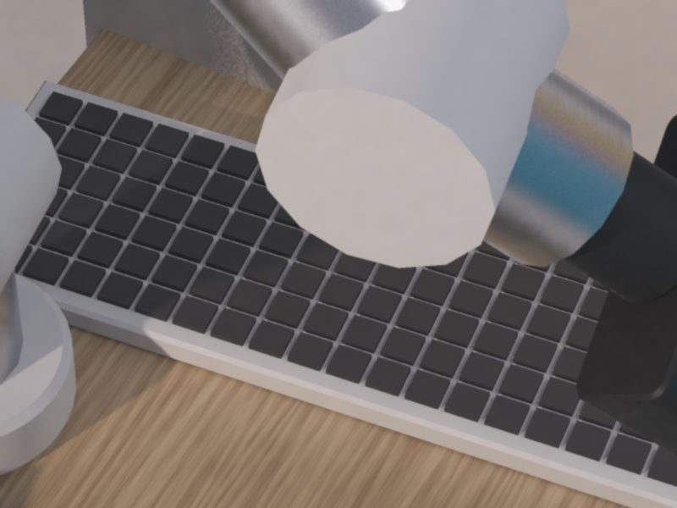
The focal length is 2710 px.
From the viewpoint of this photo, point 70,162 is 1.3 m away.
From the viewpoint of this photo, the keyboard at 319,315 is 1.2 m away.
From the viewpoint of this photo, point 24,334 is 1.2 m away.
